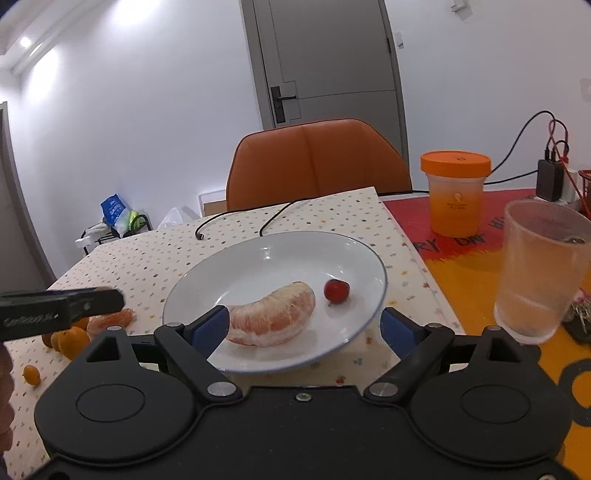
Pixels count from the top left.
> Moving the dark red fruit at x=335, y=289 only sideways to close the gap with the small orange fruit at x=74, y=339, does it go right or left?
left
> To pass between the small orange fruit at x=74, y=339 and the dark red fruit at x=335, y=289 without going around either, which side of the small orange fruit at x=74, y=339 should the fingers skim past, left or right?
right
